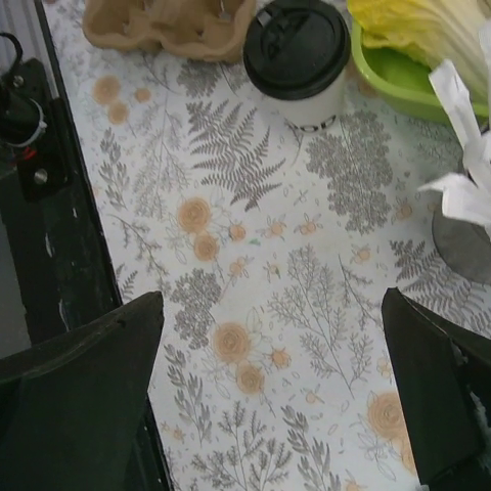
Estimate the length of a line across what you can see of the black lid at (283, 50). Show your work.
Actual size: about 8.5 cm
Endpoints: (244, 50), (349, 50)
Size in the image = 349 - 244 = 105 px
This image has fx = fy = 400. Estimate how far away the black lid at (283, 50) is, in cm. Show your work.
Depth = focal length * actual size / size in the image = 400 * 8.5 / 105 = 32.4 cm
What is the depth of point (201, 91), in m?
0.47
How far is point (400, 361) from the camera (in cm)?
13.0
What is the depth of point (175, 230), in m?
0.45
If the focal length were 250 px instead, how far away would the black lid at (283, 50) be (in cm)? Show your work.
Depth = focal length * actual size / size in the image = 250 * 8.5 / 105 = 20.2 cm
